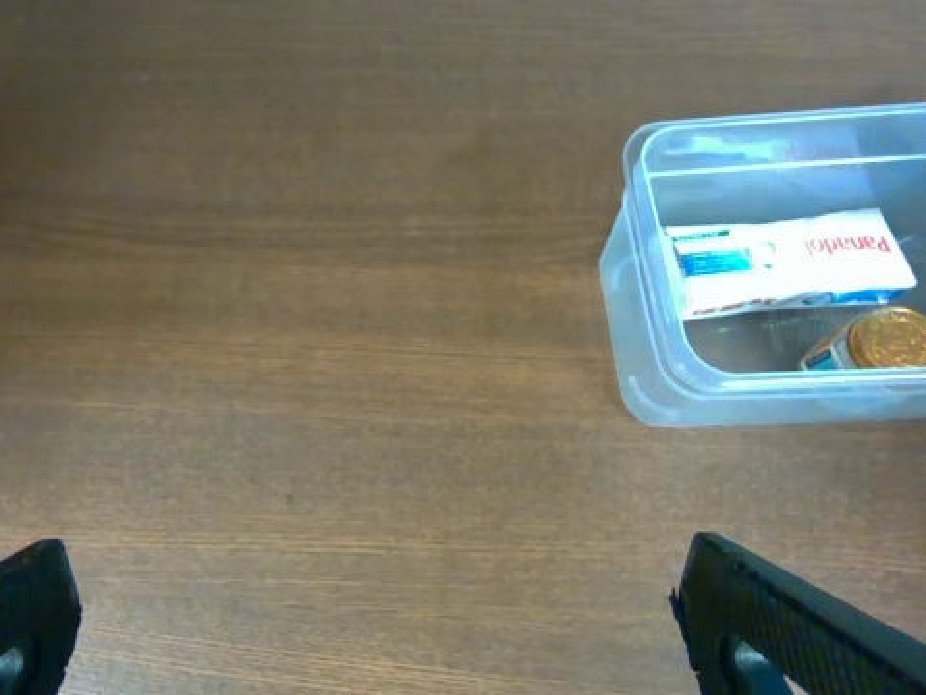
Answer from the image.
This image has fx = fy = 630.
Please say if the container at (x=903, y=161) is on the left or right of the tool.
right
How much do I need to move up or down, in my own frame, to center the gripper on the container at (x=903, y=161), in millimeters? Count up as positive.
+19
What's the forward offset of the container at (x=903, y=161) from the fingertips along the tool axis, in millimeters?
255
